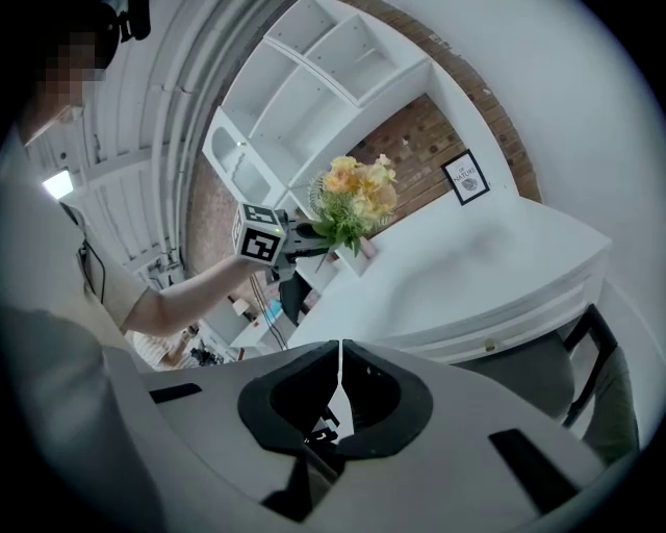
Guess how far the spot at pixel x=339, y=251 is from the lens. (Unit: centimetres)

Approximately 68.2 cm.

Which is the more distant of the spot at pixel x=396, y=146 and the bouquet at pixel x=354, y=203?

The spot at pixel x=396, y=146.

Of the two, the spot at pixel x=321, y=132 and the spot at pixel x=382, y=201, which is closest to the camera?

The spot at pixel x=382, y=201.

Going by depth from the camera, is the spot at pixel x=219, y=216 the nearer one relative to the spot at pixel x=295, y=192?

No.

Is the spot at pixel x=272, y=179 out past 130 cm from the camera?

No.

